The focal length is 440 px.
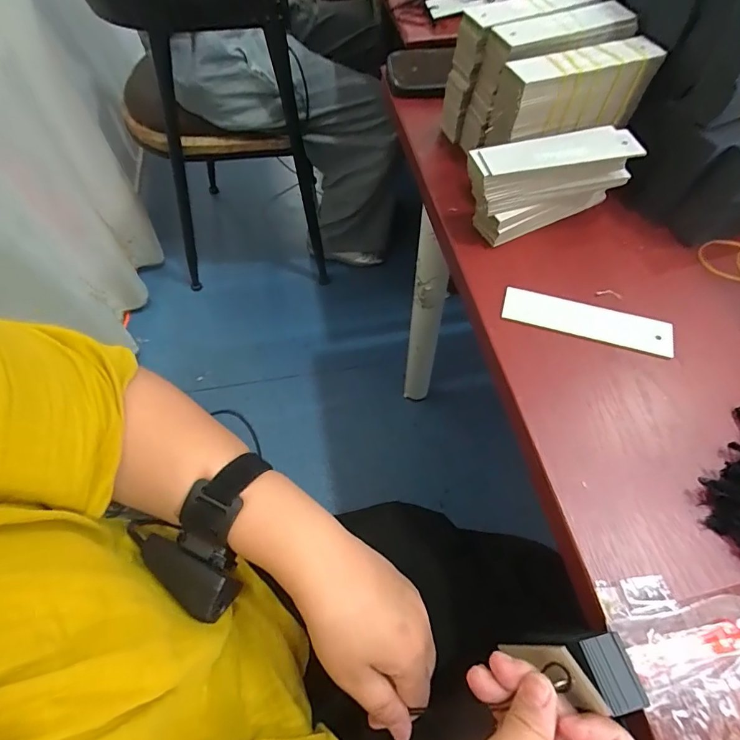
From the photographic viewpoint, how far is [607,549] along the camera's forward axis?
10.16 inches

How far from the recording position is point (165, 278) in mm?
1386

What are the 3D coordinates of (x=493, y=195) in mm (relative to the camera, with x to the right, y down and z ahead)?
(97, -137, 343)

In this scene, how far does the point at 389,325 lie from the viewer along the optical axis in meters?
1.292

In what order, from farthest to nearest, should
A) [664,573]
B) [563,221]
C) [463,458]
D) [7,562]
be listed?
[463,458], [563,221], [664,573], [7,562]

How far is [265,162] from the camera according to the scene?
150.3 centimetres

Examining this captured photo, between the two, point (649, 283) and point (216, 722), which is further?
point (649, 283)

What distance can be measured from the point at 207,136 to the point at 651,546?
1098mm

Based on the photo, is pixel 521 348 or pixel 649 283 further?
pixel 649 283

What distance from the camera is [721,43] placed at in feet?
1.075

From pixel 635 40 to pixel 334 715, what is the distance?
0.620 m

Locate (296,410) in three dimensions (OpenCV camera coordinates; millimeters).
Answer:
(-201, 112, 1203)

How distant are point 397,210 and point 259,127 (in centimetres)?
44.6

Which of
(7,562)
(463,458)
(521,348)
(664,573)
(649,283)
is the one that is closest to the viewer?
(7,562)

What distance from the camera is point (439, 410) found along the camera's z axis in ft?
3.771

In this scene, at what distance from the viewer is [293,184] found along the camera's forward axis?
1583mm

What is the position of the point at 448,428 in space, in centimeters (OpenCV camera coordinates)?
(20.1, 15.1, 111.9)

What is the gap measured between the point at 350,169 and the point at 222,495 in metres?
1.002

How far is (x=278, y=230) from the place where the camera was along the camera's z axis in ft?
5.541

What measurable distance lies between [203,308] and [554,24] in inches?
46.34

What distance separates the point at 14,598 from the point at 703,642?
1.062 feet

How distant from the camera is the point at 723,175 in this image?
0.344 m

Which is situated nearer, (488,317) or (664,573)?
(664,573)
